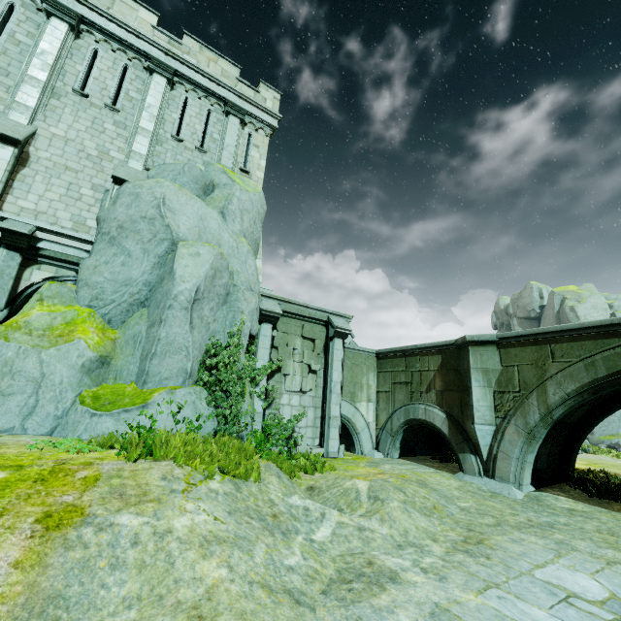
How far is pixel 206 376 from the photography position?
27.5 ft

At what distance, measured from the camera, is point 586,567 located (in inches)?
199

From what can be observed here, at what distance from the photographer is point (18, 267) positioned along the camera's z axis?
8.52 meters

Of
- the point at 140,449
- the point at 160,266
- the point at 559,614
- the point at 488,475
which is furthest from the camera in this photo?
the point at 488,475

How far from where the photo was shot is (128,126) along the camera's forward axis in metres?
11.5

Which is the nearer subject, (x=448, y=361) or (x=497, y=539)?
(x=497, y=539)

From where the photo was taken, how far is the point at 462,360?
38.3ft

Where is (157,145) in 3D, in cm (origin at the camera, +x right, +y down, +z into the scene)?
(-589, -637, 1196)

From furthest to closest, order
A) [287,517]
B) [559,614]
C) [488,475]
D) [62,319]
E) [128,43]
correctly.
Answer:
[128,43], [488,475], [62,319], [287,517], [559,614]

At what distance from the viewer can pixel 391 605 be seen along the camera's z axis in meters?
3.67

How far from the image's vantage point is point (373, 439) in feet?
47.0

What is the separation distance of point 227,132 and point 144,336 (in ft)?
32.7

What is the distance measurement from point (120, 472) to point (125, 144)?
1145cm

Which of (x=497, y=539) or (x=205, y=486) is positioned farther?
(x=497, y=539)

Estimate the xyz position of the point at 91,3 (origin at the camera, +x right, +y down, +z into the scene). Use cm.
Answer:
(-798, -1120, 1133)

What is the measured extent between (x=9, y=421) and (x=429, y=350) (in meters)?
13.1

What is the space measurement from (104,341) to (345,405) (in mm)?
9655

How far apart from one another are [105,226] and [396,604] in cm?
1115

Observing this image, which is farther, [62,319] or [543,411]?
[543,411]

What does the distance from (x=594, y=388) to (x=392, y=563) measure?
7.72 meters

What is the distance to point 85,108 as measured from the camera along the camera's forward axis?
10.8 m

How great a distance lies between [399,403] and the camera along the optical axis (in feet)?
45.5

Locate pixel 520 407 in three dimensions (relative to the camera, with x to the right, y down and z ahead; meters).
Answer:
(6.60, 3.03, 9.76)
